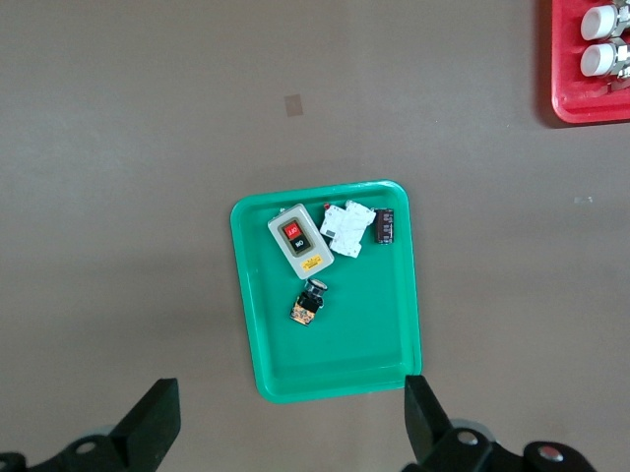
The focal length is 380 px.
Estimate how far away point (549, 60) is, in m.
0.565
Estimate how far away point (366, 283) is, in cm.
60.6
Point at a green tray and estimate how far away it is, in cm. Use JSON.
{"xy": [359, 346], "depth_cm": 62.2}
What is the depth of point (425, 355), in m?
0.631
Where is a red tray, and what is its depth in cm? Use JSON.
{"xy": [583, 98], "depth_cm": 57.5}
